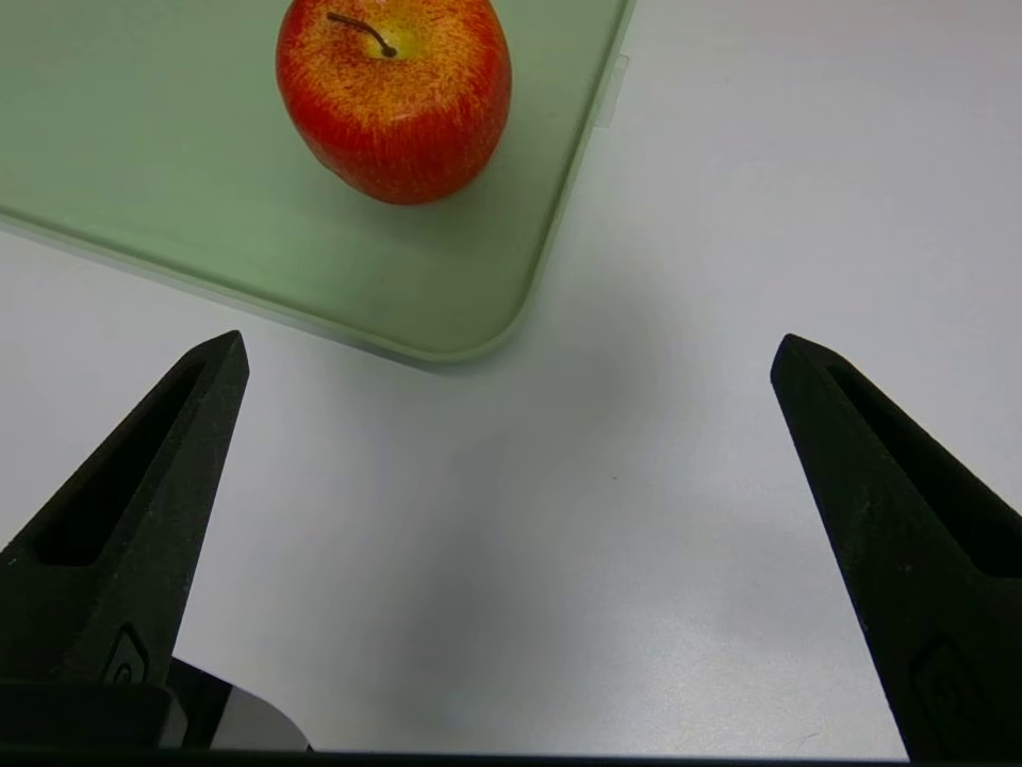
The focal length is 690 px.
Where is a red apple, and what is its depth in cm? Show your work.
Position in the image: (396, 97)
Endpoints: (284, 102), (509, 102)
Apparent span = 509 − 284 = 225 px
Real span ≈ 7.3 cm
Depth = focal length × real span ÷ apparent span = 690 × 7.3 ÷ 225 = 22.4 cm
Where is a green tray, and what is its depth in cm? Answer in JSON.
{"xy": [80, 160], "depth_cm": 31.0}
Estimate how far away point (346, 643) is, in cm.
26.1
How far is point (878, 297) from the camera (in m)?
0.242
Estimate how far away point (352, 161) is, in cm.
22.6
